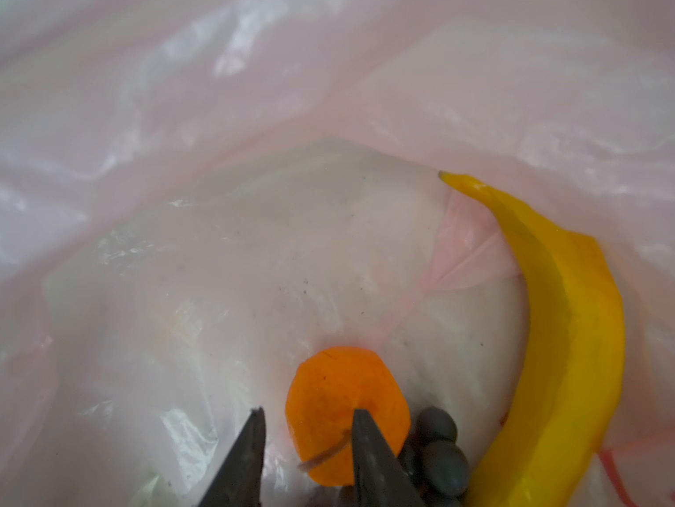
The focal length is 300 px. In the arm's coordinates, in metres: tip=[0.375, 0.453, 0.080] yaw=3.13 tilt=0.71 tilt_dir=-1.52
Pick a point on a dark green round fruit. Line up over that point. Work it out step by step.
Dark green round fruit: pixel (445, 461)
Spot straight below the gripper: (308, 409)
Error right in the picture ≈ 0.056 m
Error up in the picture ≈ -0.021 m
Picture right, in the arm's axes = (cos(yaw), sin(yaw)) = (cos(3.13), sin(3.13)) = (-1.000, 0.012)
Picture up, in the arm's axes = (-sin(yaw), cos(yaw)) = (-0.012, -1.000)
Move = error right × picture right + error up × picture up = 0.056 × (-1.000, 0.012) + (-0.021) × (-0.012, -1.000) = (-0.056, 0.022) m
New position = tip + move = (0.375, 0.453) + (-0.056, 0.022) = (0.319, 0.475) m
Length of the move = √((-0.056)² + 0.022²) = 0.060 m
Lined up before moving (within 0.02 m)? 0.060 ≥ 0.02, so no
